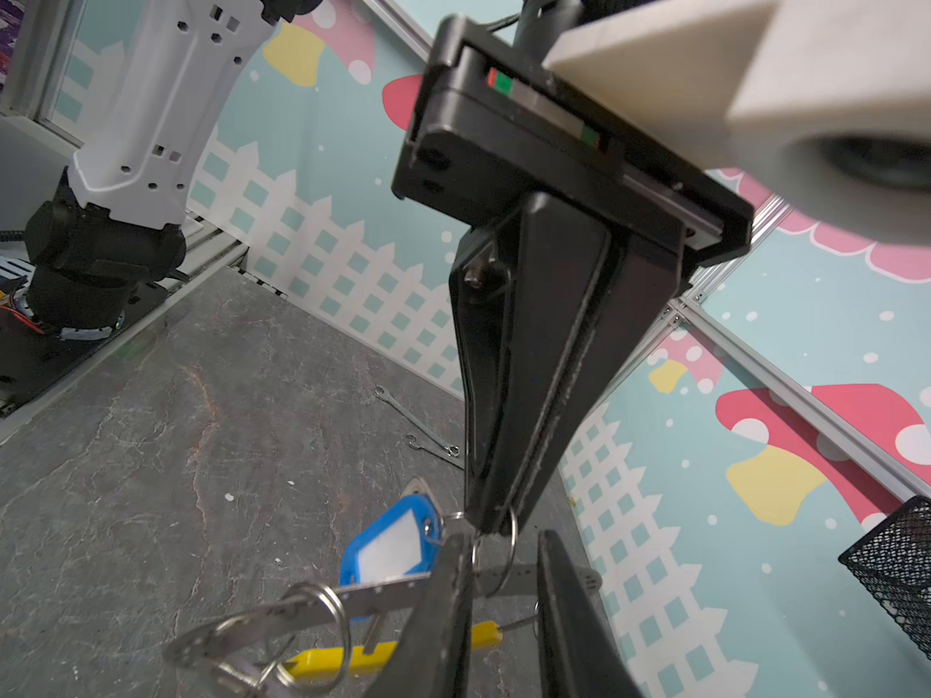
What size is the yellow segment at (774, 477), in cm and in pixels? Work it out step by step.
Physical size ≈ 9.7 cm
Opposite edges: (749, 509), (793, 454)
Size in the image = sqrt((793 - 749)^2 + (509 - 454)^2) = 70 px
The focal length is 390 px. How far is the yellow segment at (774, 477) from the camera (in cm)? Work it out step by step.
Distance = focal length * physical size / size in the image = 390 * 9.7 / 70 = 54.0 cm
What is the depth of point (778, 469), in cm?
57.2
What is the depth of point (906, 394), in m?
0.503
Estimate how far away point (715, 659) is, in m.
0.518
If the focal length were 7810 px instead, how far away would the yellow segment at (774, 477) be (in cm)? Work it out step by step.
Distance = focal length * physical size / size in the image = 7810 * 9.7 / 70 = 1082.2 cm
